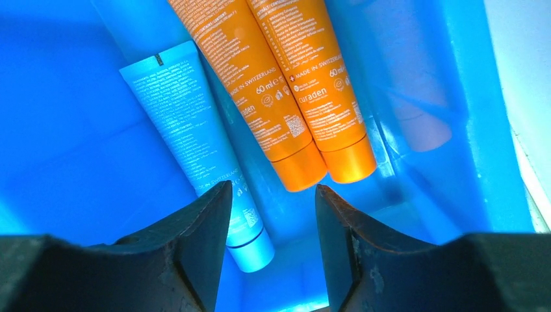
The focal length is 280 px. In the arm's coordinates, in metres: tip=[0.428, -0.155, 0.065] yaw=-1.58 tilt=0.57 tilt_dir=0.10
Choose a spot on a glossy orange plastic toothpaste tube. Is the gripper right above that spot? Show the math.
Glossy orange plastic toothpaste tube: at (219, 21)
Where the gripper would land: (274, 175)
Error right in the picture ≈ -0.026 m
Error up in the picture ≈ 0.084 m
Picture right, in the arm's axes = (cos(yaw), sin(yaw)) = (cos(-1.58), sin(-1.58)) = (-0.009, -1.000)
Picture up, in the arm's axes = (-sin(yaw), cos(yaw)) = (1.000, -0.009)
Move = error right · picture right + error up · picture up = -0.026 · (-0.009, -1.000) + 0.084 · (1.000, -0.009) = (0.084, 0.025) m
Target = tip + move = (0.428, -0.155) + (0.084, 0.025) = (0.512, -0.130) m
Length of the move = √(0.084² + 0.025²) = 0.088 m
Lined up (within 0.02 m)? 0.088 ≥ 0.02, so no
